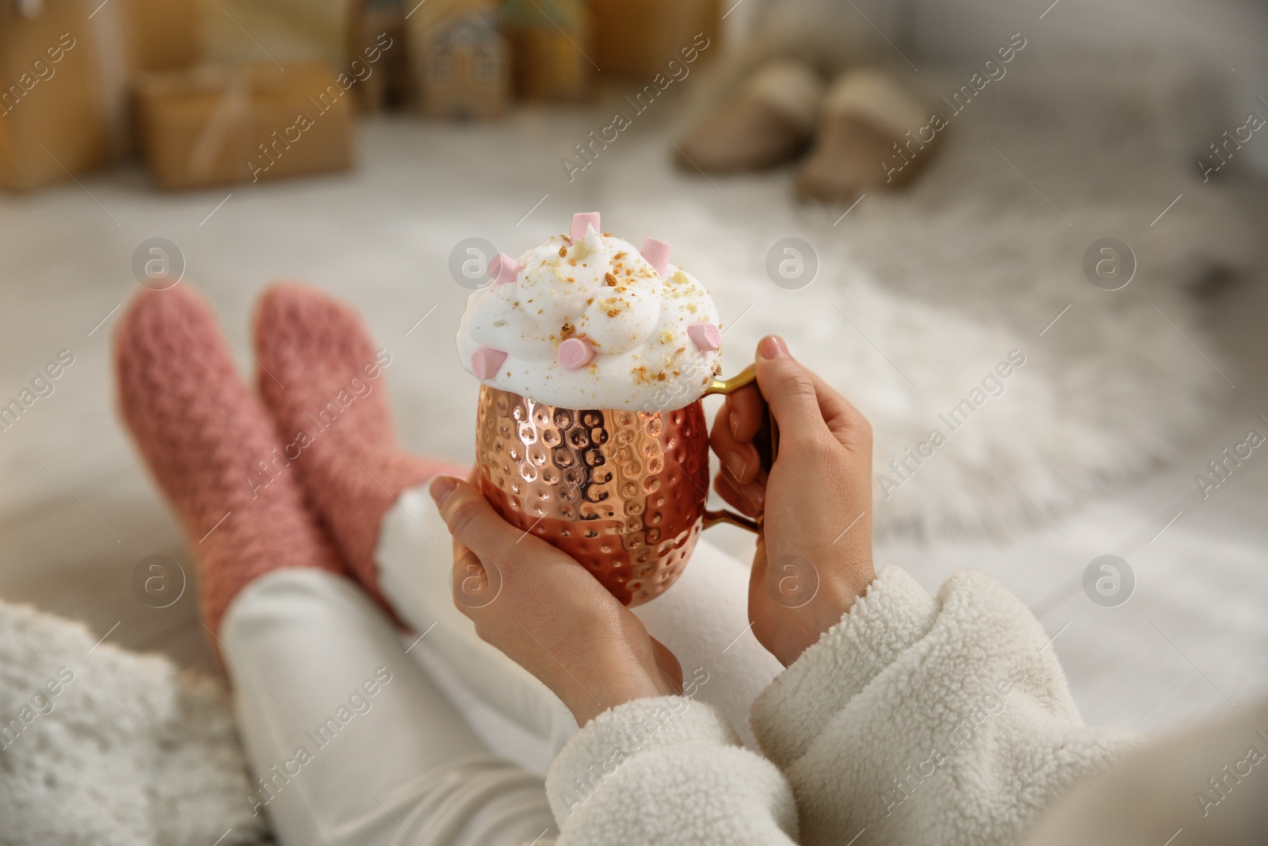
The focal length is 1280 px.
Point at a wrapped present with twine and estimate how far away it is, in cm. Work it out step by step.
Position in the image: (244, 122)
Edge pixels: (139, 129), (350, 116)
Size in the image = √((350 − 139)² + (129 − 116)²) = 211 px
True size ≈ 21.0 cm
Distance from the camera = focal length × true size ÷ size in the image = 1280 × 21.0 ÷ 211 = 127.4 cm
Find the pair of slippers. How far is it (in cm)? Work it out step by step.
Position in the image: (818, 127)
Edge pixels: (689, 129), (940, 137)
Size in the image = √((940 − 689)² + (137 − 129)²) = 251 px
True size ≈ 23.7 cm
Distance from the camera = focal length × true size ÷ size in the image = 1280 × 23.7 ÷ 251 = 120.9 cm
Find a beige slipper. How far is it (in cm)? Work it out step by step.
Position in the image: (758, 122)
Edge pixels: (686, 167), (822, 80)
Size in the image = √((822 − 686)² + (167 − 80)²) = 161 px
True size ≈ 15.7 cm
Distance from the camera = focal length × true size ÷ size in the image = 1280 × 15.7 ÷ 161 = 124.8 cm
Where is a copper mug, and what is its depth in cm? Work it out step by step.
Position in the image: (608, 484)
Edge pixels: (475, 450), (758, 522)
Size in the image = √((758 − 475)² + (522 − 450)²) = 292 px
True size ≈ 13.0 cm
Distance from the camera = focal length × true size ÷ size in the image = 1280 × 13.0 ÷ 292 = 57.0 cm
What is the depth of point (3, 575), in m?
0.791
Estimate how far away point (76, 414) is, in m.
0.932
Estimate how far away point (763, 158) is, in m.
1.251
